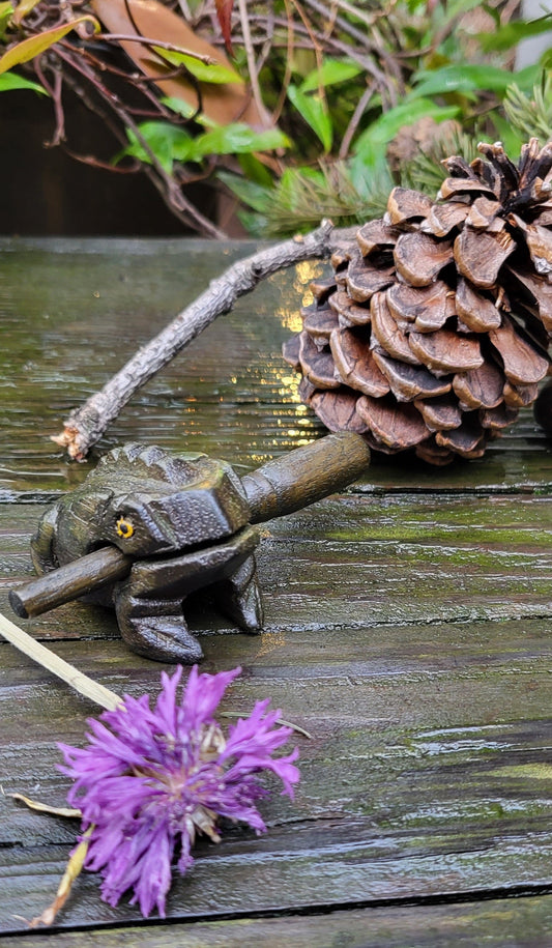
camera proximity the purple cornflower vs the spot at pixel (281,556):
the purple cornflower
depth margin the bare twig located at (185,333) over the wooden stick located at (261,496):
95 mm
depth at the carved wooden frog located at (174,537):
229 mm
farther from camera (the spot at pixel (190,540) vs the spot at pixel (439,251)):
the spot at pixel (439,251)
